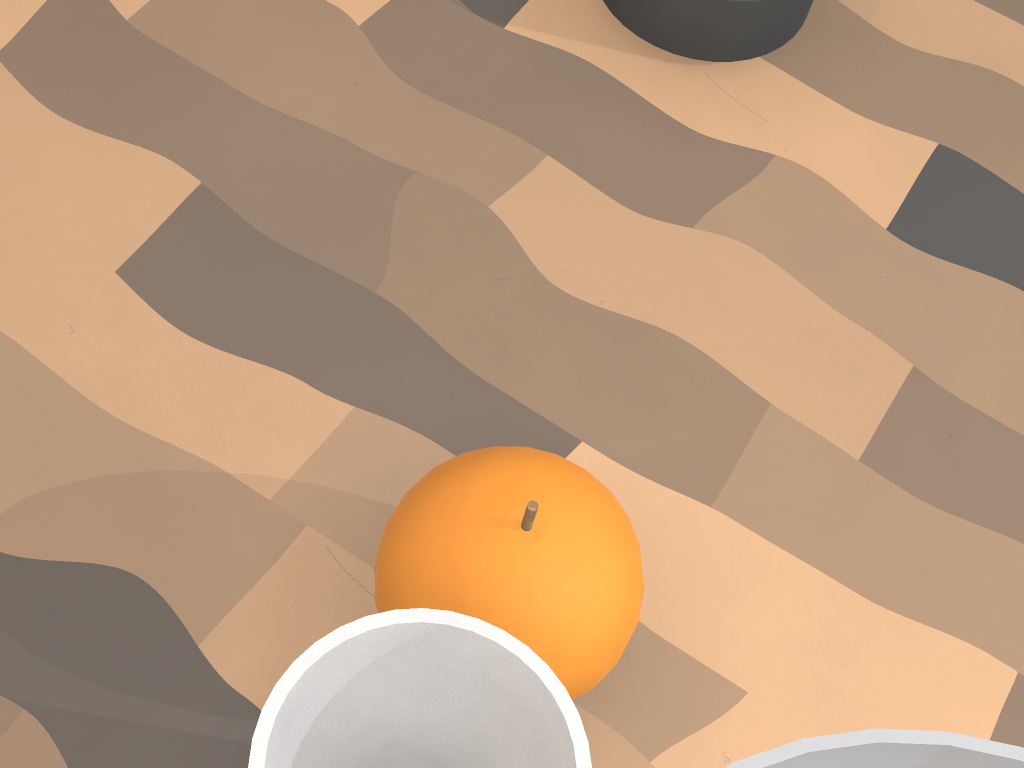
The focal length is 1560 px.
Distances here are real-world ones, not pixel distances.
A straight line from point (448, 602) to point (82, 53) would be 9.0 inches long.
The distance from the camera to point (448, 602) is 13.4 inches.
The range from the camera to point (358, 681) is 12.7 inches.
